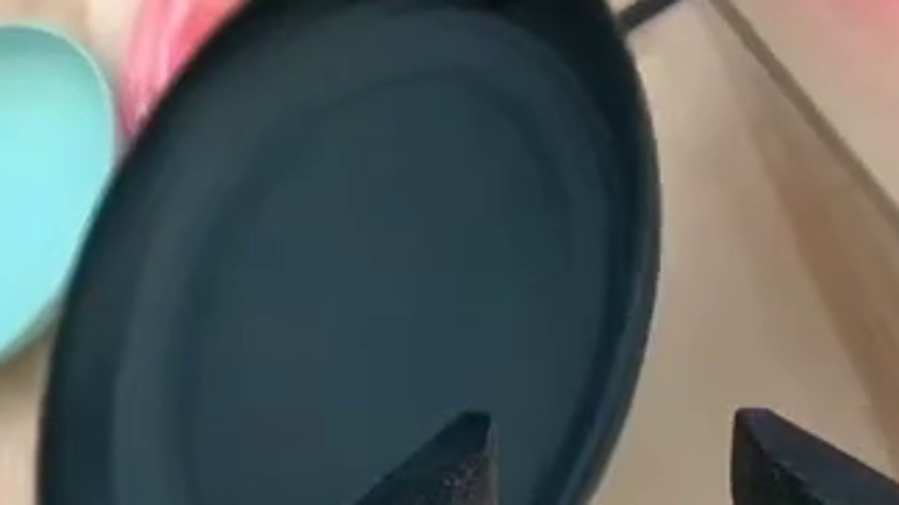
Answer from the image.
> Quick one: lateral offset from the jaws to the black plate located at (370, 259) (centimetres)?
5.3 cm to the left
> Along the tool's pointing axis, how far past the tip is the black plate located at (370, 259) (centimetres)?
Around 11.4 cm
